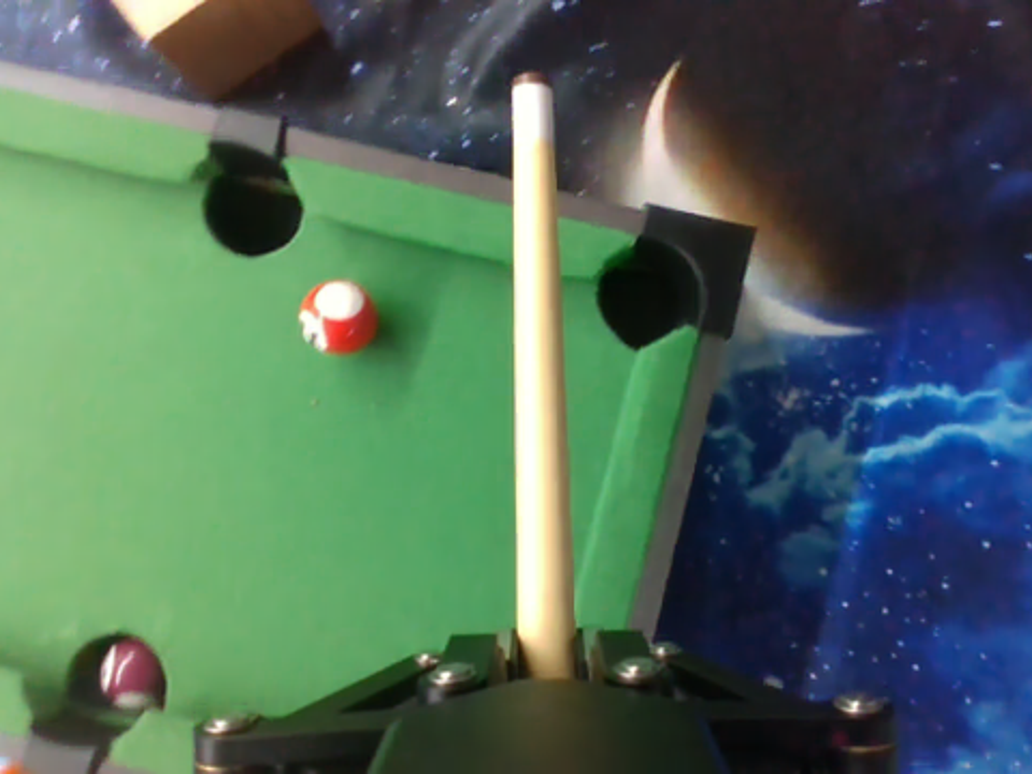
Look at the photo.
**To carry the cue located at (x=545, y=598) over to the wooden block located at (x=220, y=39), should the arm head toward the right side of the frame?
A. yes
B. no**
B

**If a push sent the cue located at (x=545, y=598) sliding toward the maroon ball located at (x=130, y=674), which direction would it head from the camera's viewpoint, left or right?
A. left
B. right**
A

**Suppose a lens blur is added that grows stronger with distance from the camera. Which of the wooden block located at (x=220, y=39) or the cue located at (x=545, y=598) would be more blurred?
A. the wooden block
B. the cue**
A

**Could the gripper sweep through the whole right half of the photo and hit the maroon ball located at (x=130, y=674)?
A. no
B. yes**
A

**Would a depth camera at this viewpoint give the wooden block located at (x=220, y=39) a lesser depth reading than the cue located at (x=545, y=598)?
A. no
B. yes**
A

